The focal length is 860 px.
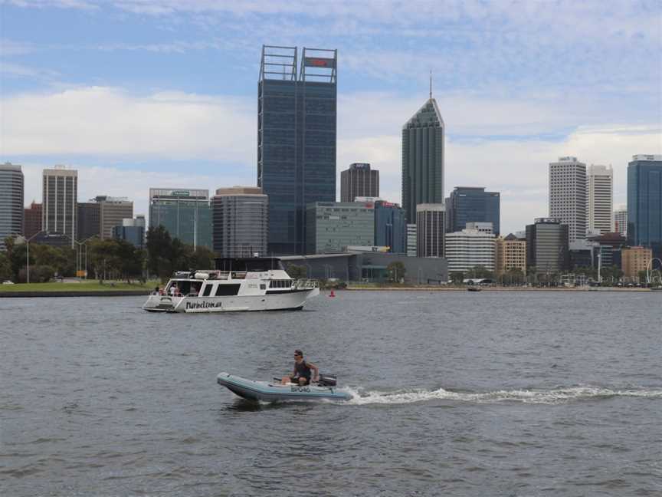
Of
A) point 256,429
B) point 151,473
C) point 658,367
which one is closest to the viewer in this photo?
point 151,473

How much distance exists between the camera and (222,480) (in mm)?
30844

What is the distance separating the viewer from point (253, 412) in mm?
42688

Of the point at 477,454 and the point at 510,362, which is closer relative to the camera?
the point at 477,454

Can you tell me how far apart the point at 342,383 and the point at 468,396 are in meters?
8.76

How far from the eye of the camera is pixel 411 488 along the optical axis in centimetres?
3006

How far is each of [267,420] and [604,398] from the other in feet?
64.1

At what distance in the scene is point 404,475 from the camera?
3153 centimetres

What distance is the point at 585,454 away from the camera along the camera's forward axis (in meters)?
34.7

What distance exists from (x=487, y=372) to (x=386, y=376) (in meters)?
7.71

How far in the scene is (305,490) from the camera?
29.7 metres

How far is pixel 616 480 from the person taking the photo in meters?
31.1

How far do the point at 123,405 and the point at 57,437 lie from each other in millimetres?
7777

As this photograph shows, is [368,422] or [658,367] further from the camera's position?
[658,367]

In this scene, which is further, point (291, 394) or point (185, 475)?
point (291, 394)

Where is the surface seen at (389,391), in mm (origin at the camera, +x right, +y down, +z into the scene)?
(3360, 8191, 49312)

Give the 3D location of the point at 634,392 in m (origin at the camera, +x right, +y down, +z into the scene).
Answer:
(17.68, 8.36, 50.06)

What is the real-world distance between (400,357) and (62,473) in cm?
4083

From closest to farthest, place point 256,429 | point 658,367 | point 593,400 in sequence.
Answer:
point 256,429 → point 593,400 → point 658,367

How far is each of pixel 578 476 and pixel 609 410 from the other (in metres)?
13.7

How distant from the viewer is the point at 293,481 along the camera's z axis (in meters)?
30.8

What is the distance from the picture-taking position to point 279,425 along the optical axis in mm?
39875

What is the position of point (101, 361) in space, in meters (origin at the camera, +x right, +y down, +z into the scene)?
(-17.07, 8.41, 64.00)
